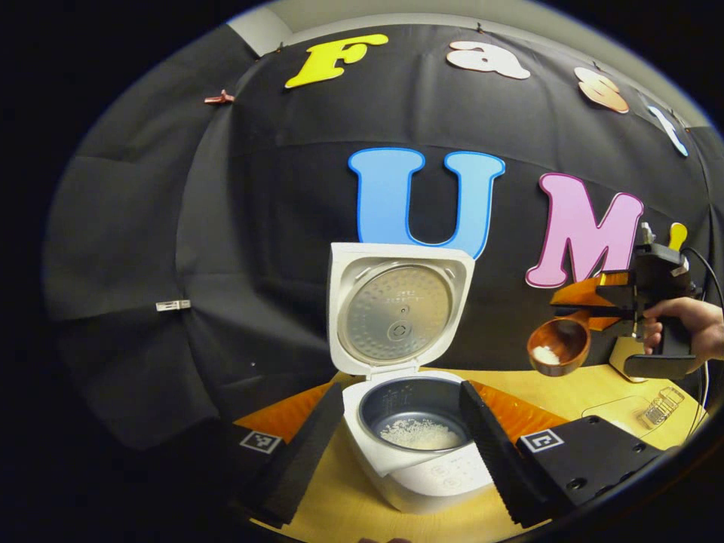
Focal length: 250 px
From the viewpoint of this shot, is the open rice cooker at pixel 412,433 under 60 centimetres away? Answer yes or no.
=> yes
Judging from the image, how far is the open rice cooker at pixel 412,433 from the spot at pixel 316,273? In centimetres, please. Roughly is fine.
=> 45 centimetres
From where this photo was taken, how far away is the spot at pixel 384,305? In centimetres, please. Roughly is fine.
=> 35 centimetres
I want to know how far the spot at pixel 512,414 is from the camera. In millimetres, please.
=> 80 millimetres
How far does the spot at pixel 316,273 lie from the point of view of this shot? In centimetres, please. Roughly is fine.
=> 58 centimetres
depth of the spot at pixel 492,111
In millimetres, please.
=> 366 millimetres
